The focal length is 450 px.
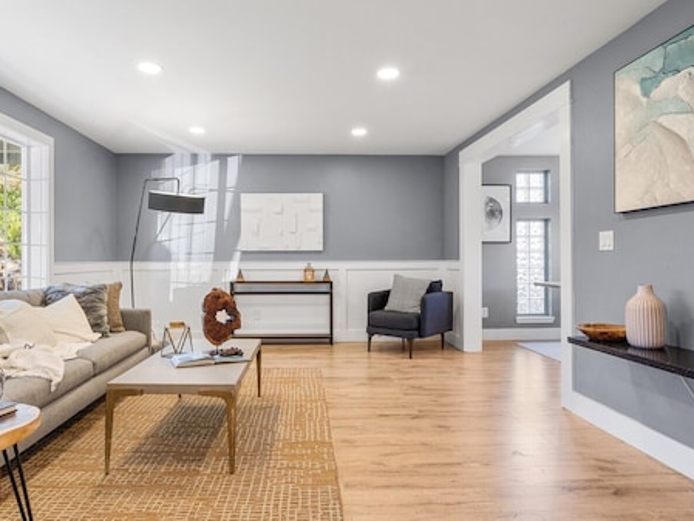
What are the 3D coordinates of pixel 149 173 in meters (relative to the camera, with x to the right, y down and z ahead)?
(-2.53, -1.10, 5.59)

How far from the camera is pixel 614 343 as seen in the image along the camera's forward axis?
253 centimetres

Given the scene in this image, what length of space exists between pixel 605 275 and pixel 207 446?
263 cm

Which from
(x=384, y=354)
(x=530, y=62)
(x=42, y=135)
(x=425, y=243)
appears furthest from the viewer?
(x=425, y=243)

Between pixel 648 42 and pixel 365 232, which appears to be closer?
pixel 648 42

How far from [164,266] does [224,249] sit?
80cm

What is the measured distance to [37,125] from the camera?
3827 mm

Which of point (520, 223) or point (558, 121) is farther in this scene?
point (520, 223)

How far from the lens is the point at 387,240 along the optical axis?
5954mm

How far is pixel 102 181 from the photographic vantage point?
5.21 meters

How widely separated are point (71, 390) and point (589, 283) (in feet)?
10.8

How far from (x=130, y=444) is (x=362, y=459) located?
132 centimetres

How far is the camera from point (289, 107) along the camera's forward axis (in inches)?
156

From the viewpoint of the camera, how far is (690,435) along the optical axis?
2.38 meters

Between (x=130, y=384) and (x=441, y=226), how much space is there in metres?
4.61

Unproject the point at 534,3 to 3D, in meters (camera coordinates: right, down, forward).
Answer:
(0.97, -1.34, 2.43)

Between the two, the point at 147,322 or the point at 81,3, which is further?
the point at 147,322

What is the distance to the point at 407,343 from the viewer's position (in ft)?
18.3

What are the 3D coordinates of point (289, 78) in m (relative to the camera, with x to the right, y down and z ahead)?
(-0.43, -1.35, 3.31)

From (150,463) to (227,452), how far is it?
0.40 meters

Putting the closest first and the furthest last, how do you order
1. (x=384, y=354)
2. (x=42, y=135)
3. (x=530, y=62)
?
(x=530, y=62) → (x=42, y=135) → (x=384, y=354)

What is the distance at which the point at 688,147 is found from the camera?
2.31 meters

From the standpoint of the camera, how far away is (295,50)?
2860 mm
